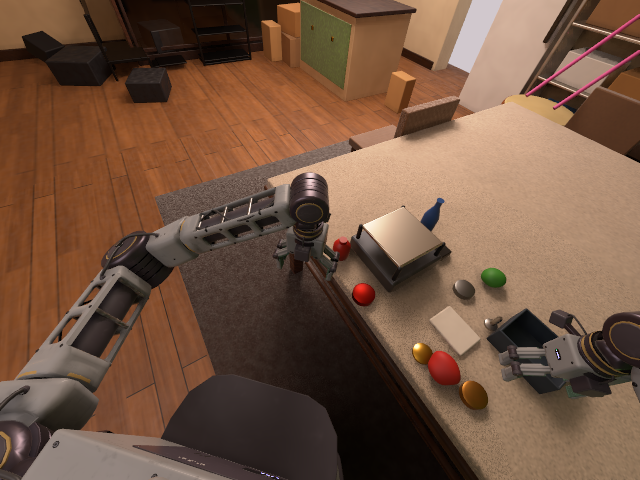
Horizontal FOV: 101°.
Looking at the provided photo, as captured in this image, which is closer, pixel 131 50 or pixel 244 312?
pixel 244 312

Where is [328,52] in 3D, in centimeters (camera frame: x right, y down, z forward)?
(10.5, -231.8, 328.0)

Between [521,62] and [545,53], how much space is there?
0.21m

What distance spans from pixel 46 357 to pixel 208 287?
1324 millimetres

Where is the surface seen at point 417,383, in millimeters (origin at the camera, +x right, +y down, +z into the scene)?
(273, 402, 743)

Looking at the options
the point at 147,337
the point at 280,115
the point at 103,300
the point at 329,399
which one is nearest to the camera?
the point at 103,300

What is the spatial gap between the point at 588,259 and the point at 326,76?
11.309 feet

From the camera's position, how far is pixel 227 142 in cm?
268.0

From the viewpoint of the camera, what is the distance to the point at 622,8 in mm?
2222

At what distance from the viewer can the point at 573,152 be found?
1561mm

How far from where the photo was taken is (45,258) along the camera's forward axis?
5.701 ft

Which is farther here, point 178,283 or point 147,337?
point 178,283

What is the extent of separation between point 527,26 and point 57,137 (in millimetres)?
4770

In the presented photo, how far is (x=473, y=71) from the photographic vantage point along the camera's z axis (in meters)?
3.26

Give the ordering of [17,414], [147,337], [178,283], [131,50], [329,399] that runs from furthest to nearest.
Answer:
[131,50] > [178,283] > [147,337] > [329,399] > [17,414]

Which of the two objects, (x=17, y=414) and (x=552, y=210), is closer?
(x=17, y=414)

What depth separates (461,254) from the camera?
1.03m

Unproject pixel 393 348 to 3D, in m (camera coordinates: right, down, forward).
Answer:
(0.221, 0.326, 0.796)

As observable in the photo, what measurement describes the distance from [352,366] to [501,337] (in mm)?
849

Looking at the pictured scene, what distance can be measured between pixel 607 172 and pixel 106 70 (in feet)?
16.42

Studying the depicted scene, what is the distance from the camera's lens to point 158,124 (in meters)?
2.80

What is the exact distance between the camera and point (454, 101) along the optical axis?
1599 millimetres

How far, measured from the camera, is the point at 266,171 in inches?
95.13
